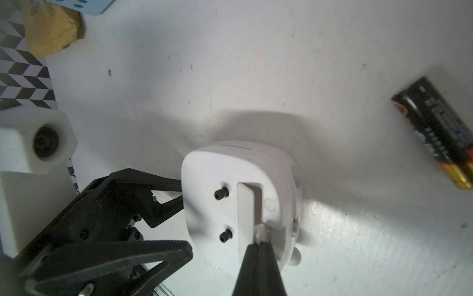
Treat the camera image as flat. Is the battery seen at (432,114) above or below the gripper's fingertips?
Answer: above
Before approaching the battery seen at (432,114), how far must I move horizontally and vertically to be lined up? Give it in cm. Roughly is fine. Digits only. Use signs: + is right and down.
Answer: (8, -7)
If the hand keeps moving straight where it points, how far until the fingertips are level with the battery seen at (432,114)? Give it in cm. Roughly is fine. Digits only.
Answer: 1
